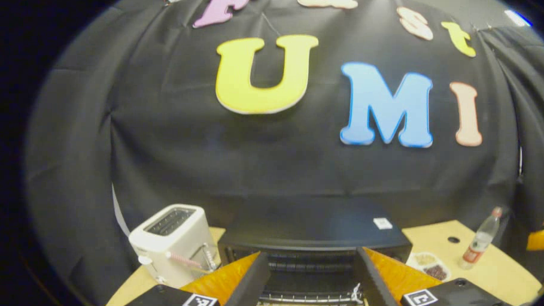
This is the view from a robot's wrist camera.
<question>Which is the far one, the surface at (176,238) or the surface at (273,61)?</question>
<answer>surface at (273,61)</answer>
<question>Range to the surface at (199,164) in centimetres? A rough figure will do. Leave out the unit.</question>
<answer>63</answer>
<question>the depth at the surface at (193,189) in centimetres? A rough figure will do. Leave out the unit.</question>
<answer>65</answer>
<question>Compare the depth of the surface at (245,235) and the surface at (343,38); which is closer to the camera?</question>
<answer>surface at (245,235)</answer>
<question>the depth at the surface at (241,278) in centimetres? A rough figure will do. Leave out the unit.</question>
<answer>9</answer>
